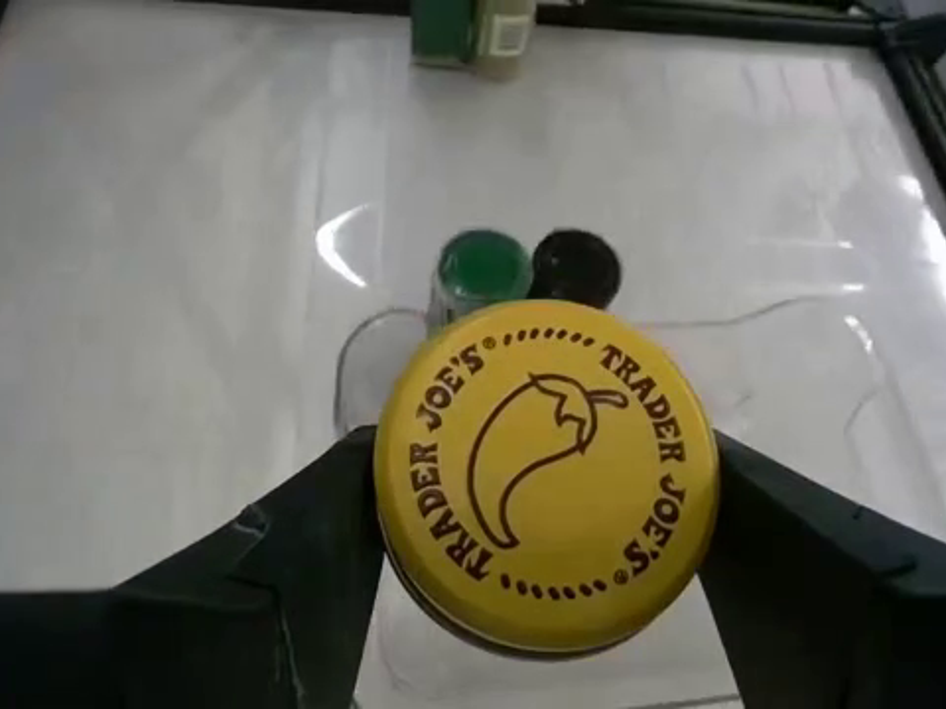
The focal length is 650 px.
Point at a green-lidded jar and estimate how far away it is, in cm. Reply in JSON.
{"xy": [481, 276], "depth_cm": 29.4}
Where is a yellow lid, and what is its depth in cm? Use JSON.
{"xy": [548, 446], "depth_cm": 9.0}
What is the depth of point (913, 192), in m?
0.508
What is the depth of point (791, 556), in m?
0.075
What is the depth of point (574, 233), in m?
0.315
